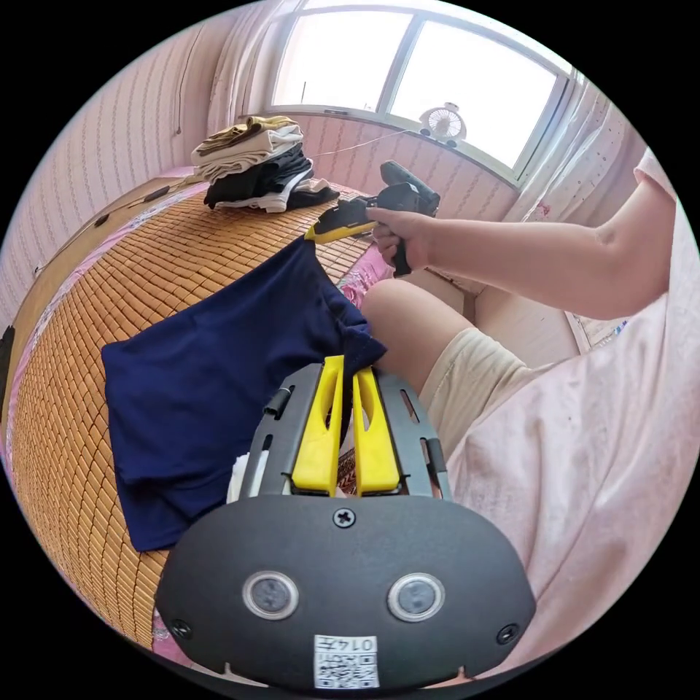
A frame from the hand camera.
* **closer one (the surface at (175,303), the surface at (443,189)):** The surface at (175,303)
* **the surface at (457,187) depth estimate:** 105.0 cm
* **d(the surface at (457,187), the surface at (245,261)):** 153.2 cm
